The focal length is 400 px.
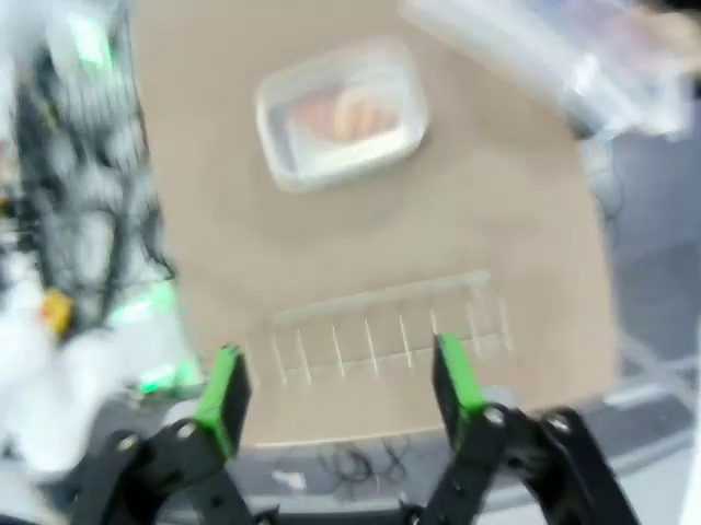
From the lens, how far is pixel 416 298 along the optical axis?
0.500 meters

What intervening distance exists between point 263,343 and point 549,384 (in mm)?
399

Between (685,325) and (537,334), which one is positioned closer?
(537,334)

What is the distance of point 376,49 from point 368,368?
0.443 meters

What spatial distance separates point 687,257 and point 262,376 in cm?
149.8

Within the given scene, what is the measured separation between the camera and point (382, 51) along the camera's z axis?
499 mm

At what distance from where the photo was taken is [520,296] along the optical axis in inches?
18.37

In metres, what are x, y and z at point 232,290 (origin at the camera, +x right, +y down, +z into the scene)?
(-0.180, 0.030, 0.564)

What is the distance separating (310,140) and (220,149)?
0.150 m

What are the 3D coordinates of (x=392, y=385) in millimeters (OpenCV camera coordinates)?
(50, 155, 514)

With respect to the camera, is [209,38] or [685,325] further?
[685,325]

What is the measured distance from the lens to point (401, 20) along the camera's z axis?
19.34 inches

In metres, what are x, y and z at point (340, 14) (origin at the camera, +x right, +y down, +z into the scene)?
(-0.023, -0.386, 0.516)

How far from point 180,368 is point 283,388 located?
1.072 ft

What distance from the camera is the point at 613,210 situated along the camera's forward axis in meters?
1.170

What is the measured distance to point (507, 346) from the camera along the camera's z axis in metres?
0.474

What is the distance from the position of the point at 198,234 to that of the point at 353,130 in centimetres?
27.9

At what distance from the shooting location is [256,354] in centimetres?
56.0

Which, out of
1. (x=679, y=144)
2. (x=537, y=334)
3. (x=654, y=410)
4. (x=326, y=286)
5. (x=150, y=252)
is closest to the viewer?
(x=537, y=334)

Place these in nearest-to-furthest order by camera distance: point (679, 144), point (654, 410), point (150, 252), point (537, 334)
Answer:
point (537, 334) → point (150, 252) → point (679, 144) → point (654, 410)

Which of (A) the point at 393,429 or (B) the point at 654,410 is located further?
(B) the point at 654,410

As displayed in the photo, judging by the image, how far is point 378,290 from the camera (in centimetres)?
51.2

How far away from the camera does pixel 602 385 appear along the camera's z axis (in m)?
0.443
